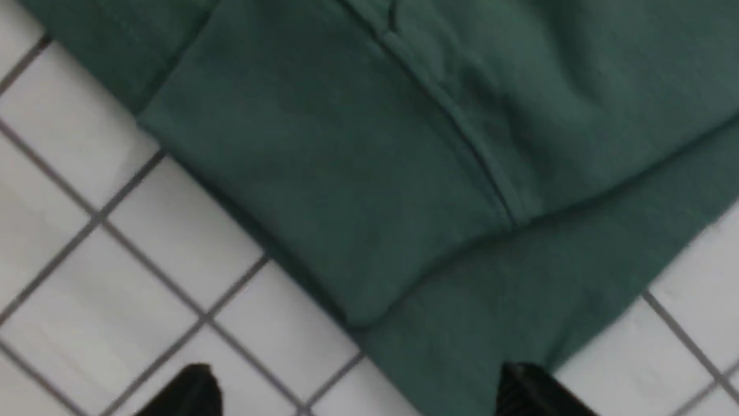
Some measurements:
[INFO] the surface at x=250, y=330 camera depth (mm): 210
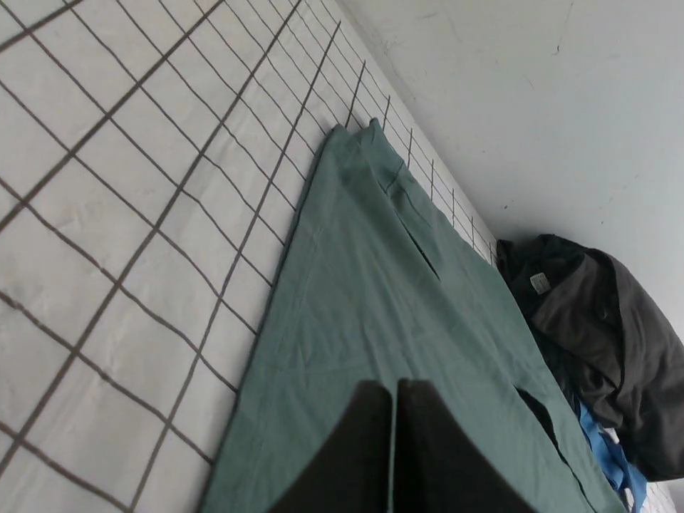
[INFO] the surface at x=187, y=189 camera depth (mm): 348
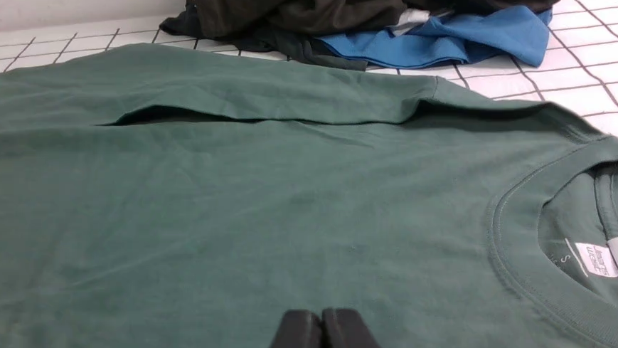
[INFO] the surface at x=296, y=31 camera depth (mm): 597
